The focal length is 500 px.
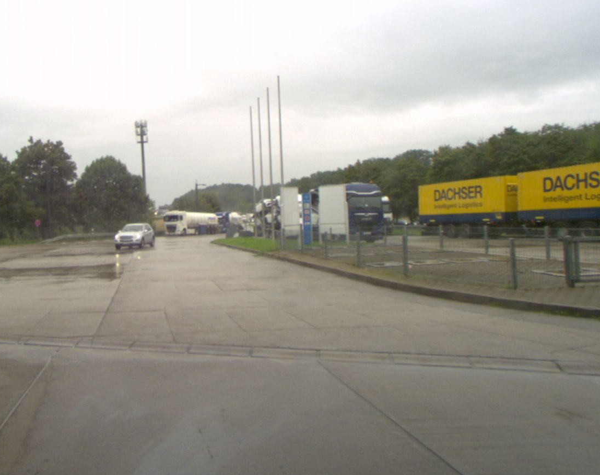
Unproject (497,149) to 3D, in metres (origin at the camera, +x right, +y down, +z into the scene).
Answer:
(19.05, -9.14, 59.14)

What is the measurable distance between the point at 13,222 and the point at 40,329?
4889 cm

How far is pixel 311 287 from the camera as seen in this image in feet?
41.9

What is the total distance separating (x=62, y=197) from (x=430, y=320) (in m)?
53.2

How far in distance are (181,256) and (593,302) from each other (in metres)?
17.6

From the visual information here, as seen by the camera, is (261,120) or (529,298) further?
(261,120)

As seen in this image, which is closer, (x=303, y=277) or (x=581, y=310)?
(x=581, y=310)

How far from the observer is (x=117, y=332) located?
284 inches

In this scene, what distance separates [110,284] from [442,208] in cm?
3084

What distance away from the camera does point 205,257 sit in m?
23.0

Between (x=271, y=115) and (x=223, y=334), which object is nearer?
(x=223, y=334)

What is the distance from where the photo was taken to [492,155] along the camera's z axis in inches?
2325

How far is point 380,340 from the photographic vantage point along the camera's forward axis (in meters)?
7.32

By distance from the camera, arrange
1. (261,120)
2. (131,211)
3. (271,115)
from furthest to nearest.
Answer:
(131,211) → (261,120) → (271,115)

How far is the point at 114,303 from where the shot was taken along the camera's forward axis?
977cm

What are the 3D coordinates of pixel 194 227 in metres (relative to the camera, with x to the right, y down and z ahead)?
(-16.27, -1.53, 73.68)

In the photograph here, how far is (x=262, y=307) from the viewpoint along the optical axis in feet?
32.4

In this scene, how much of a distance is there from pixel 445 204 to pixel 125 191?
4401cm

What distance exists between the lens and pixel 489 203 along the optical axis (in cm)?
3603

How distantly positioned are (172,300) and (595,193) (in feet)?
85.1

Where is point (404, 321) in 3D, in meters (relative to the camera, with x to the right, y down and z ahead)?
(1.51, 1.33, 8.76)

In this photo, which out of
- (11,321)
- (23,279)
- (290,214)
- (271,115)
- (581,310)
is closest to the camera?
(11,321)

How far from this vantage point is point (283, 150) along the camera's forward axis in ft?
97.8
